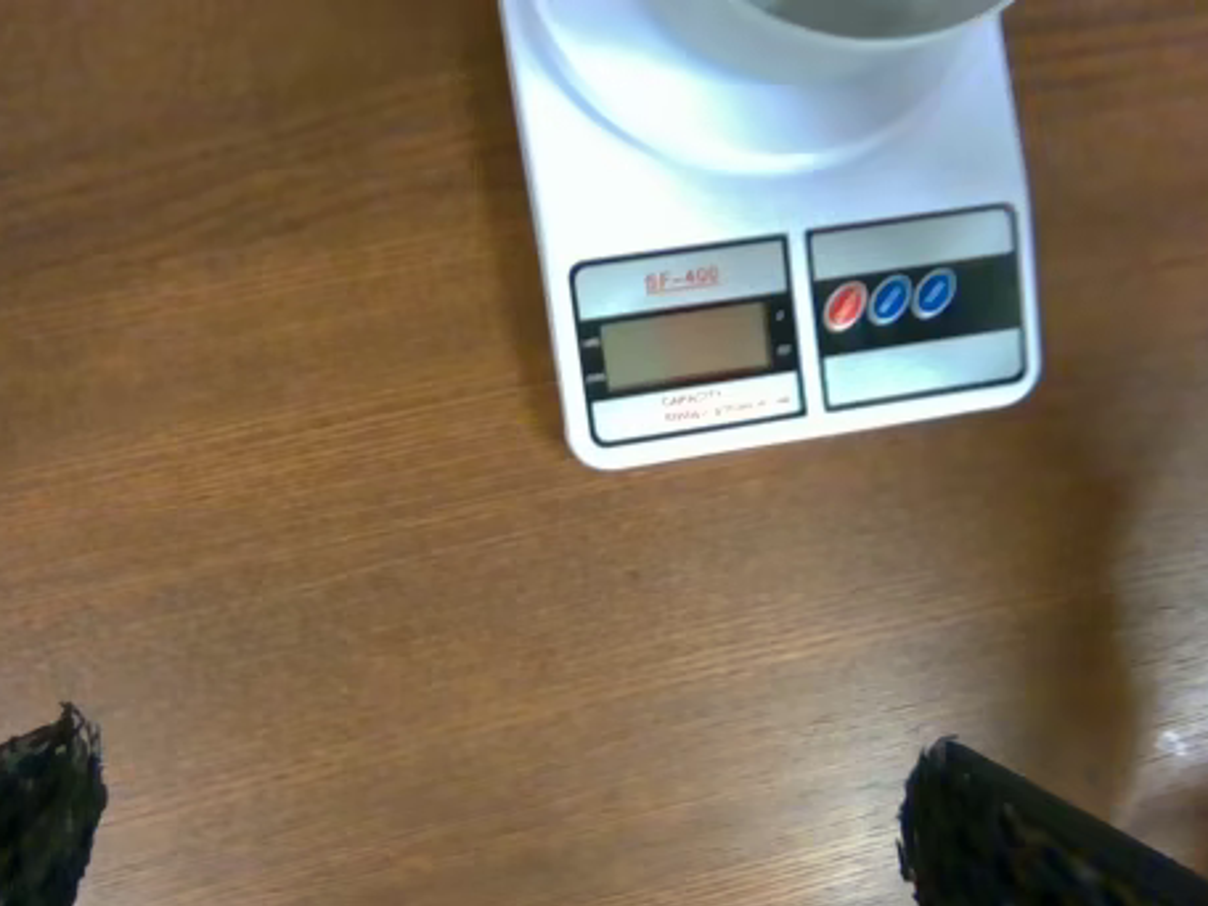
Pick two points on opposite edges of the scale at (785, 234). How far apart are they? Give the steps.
True size ≈ 15.3 cm
Opposite edges: (539, 238), (1020, 163)
Apparent size = √((1020 - 539)² + (238 - 163)²) = 487 px
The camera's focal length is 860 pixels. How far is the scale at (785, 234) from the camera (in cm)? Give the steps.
Distance from the camera = focal length × true size / apparent size = 860 × 15.3 / 487 = 27.0 cm
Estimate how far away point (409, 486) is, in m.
0.27
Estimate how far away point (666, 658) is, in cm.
27.6
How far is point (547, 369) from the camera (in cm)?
27.6
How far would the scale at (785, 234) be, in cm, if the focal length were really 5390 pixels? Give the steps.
Distance from the camera = focal length × true size / apparent size = 5390 × 15.3 / 487 = 169.3 cm
